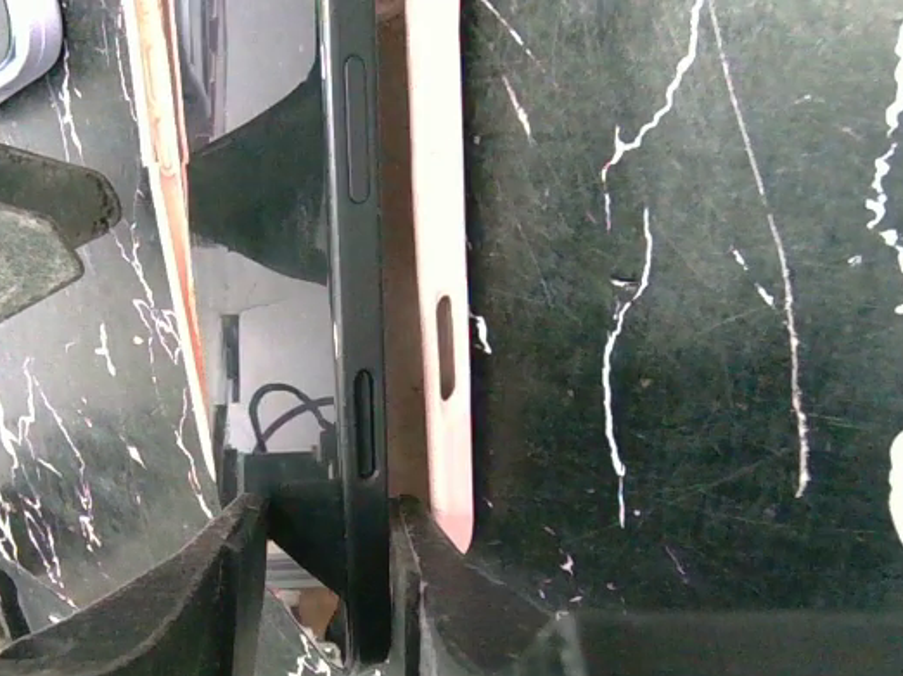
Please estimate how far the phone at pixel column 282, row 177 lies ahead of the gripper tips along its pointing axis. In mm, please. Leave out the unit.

34

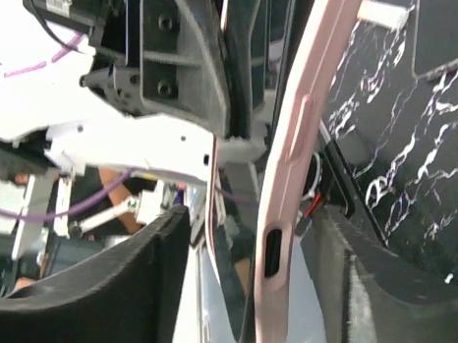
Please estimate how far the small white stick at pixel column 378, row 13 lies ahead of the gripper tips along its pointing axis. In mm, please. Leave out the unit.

369

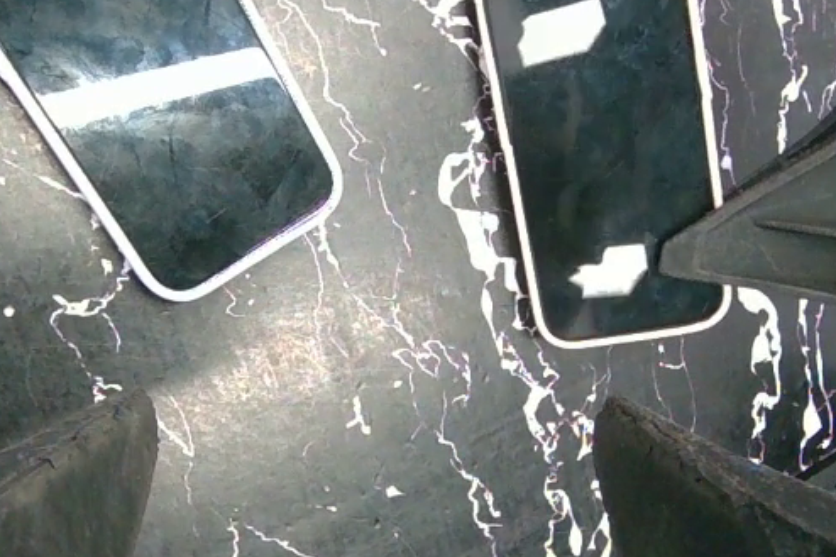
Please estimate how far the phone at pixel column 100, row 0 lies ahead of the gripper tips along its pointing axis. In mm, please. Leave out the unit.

125

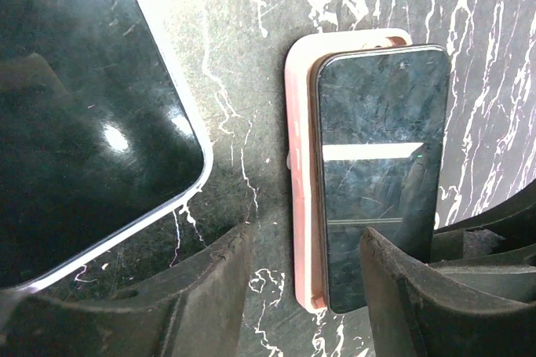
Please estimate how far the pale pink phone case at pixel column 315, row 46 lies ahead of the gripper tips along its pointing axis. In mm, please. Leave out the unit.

48

